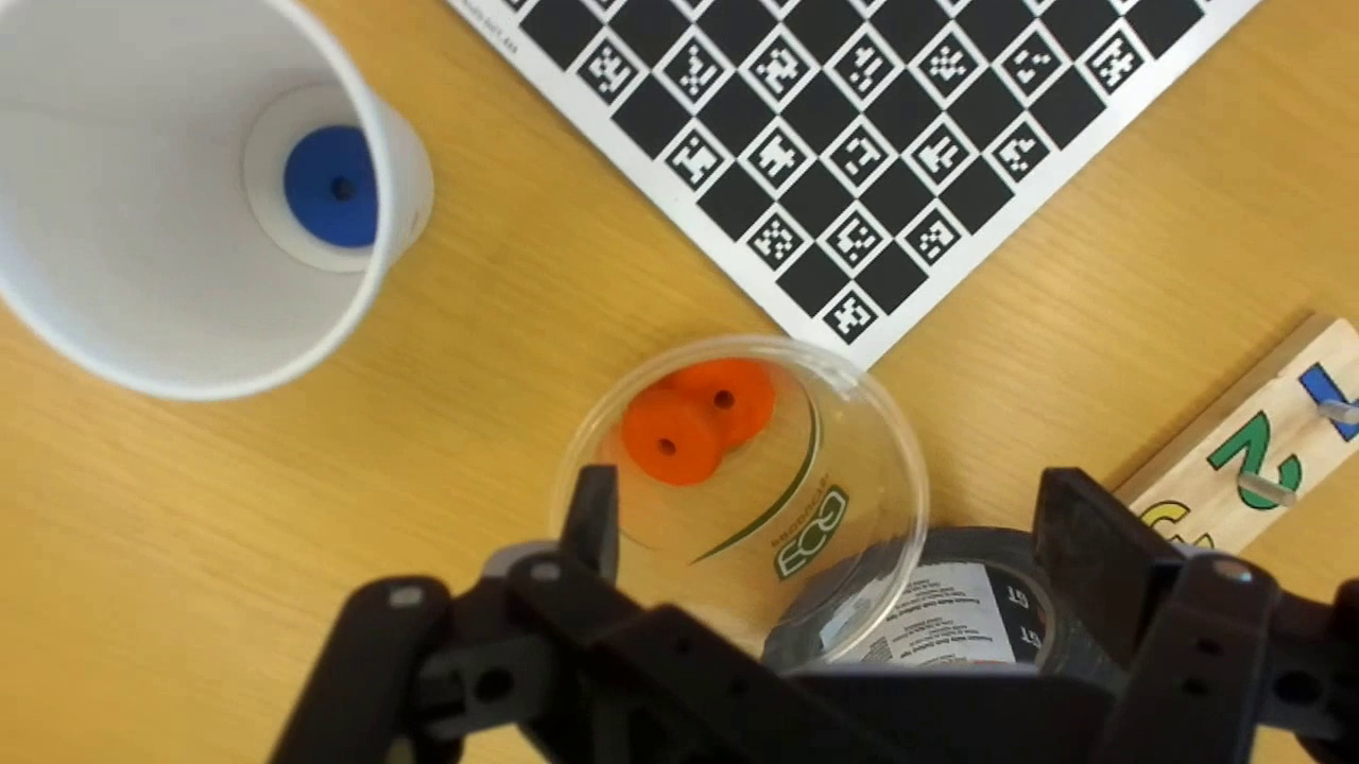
Input: Could you check which is nearer to the camera, the orange disc at pixel <672, 433> or the white cup?
Output: the white cup
Input: Verify: width of the orange disc at pixel <672, 433> > 9cm?
Output: no
Input: Please compute the straight-line distance between the orange disc at pixel <672, 433> and the checkered board at pixel <846, 134>. Give it in centimeters.
Output: approx. 11.9cm
